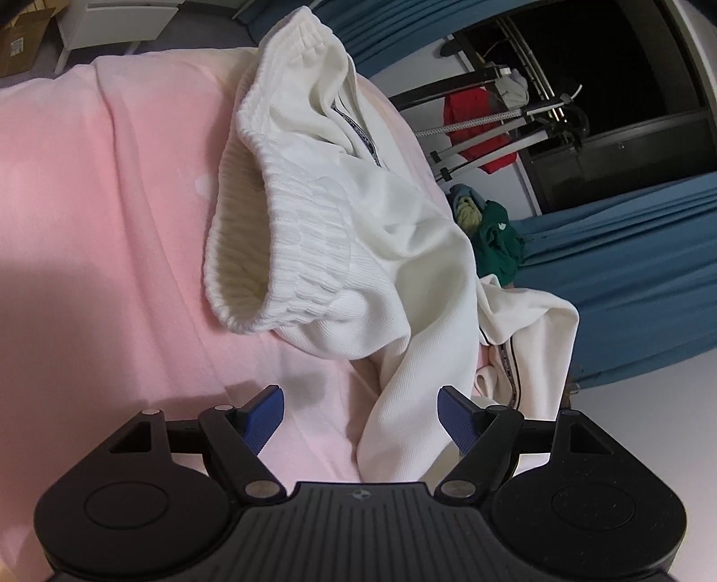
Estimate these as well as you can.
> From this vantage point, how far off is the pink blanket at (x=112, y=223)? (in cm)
12.8 cm
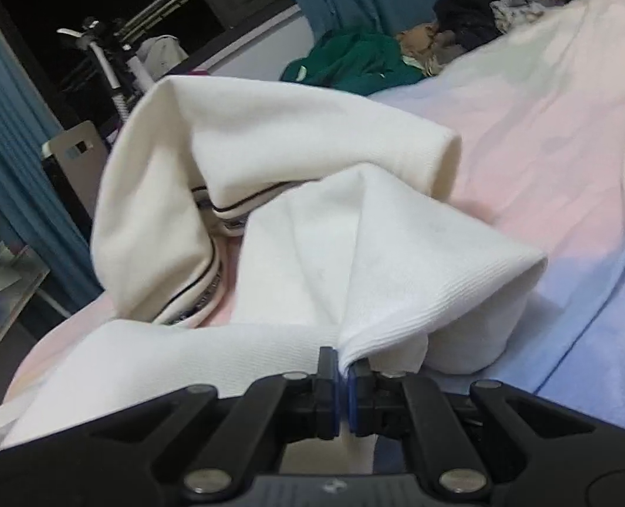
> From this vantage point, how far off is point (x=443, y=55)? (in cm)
120.9 cm
